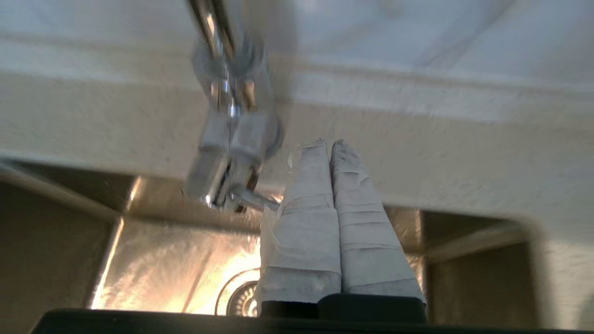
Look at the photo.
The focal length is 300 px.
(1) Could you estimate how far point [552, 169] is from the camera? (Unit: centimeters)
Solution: Point [552, 169] sits about 26.5 cm away.
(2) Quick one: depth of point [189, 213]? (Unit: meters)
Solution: About 0.429 m.
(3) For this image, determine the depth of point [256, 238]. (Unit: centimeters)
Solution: Maybe 46.1 cm.
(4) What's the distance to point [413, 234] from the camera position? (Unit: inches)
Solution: The depth is 13.9 in.
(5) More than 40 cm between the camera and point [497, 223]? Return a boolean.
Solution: false
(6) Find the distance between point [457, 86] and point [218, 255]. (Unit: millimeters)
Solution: The distance is about 382 mm.
